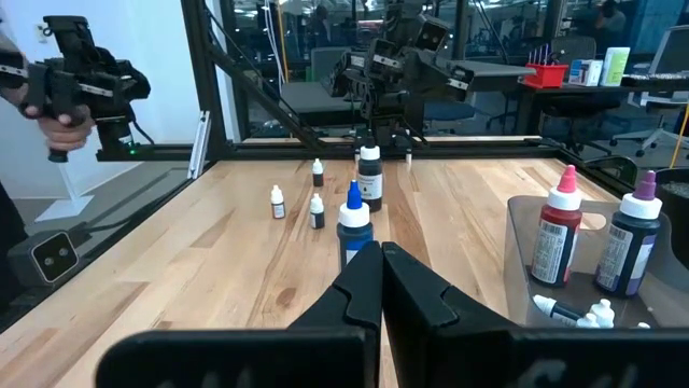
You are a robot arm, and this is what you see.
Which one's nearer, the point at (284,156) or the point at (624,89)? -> The point at (284,156)
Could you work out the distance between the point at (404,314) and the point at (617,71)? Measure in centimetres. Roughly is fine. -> Approximately 272cm
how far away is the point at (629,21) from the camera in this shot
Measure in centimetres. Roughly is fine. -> Approximately 310cm
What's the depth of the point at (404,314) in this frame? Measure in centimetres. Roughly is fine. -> Approximately 7cm
